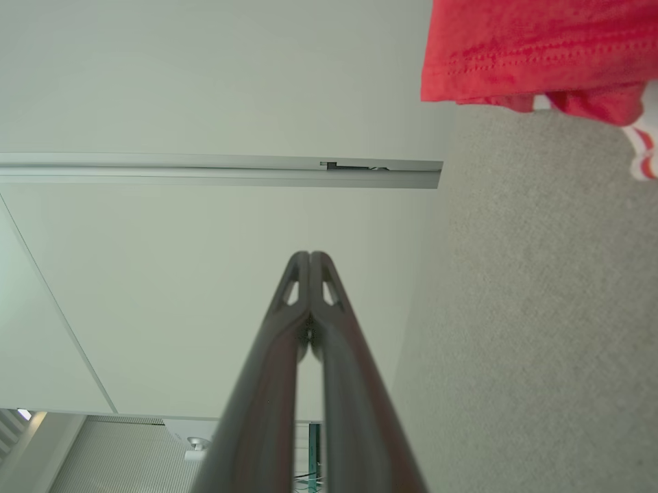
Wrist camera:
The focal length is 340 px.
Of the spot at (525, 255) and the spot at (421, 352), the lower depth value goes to the spot at (525, 255).
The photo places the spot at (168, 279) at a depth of 87.2 centimeters.
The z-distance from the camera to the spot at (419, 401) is 43.1 centimeters.
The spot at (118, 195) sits 72.5 centimeters from the camera.
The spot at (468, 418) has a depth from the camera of 29.0 centimeters.
